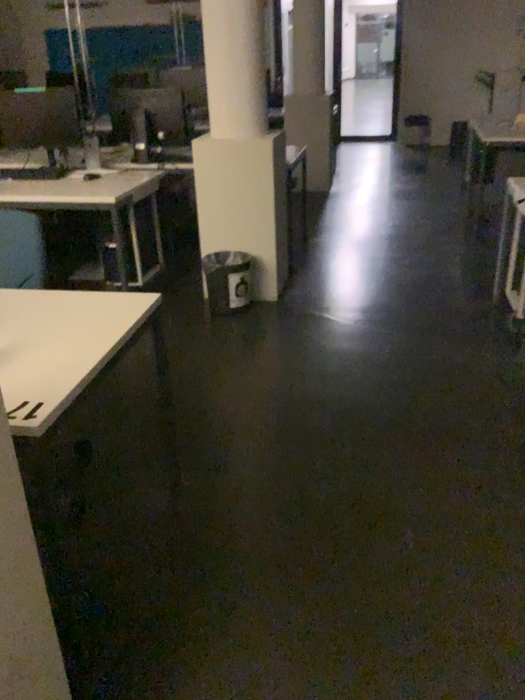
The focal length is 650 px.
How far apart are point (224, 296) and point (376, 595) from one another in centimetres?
230

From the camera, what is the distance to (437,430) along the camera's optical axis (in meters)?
2.63

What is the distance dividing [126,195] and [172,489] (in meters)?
2.00

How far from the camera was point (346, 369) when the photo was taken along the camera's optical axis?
314 cm

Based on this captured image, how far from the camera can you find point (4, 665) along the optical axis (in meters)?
1.26

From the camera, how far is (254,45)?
3534 millimetres

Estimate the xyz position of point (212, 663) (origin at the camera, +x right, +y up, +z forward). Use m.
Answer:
(-0.13, -0.80, 1.69)

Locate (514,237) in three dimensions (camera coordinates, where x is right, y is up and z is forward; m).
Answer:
(1.23, 0.55, 3.16)

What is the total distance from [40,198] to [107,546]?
7.13 feet

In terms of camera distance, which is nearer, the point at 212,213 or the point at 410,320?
the point at 410,320

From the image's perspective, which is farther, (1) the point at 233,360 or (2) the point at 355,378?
(1) the point at 233,360

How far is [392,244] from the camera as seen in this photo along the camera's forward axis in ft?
16.2

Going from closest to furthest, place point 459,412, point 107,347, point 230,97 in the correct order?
point 107,347, point 459,412, point 230,97

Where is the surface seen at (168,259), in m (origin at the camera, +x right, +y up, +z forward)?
(-0.68, 0.66, 4.76)

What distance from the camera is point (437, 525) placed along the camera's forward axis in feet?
6.97

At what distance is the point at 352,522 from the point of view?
84.9 inches

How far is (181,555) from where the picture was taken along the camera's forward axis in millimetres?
2043

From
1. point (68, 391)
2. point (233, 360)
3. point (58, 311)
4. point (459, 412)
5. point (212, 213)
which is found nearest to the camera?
point (68, 391)

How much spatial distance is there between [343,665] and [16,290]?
1542mm

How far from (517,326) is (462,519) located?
1290mm

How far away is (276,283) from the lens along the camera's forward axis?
3983mm

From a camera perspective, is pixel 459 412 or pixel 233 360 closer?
pixel 459 412

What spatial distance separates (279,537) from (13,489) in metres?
1.06
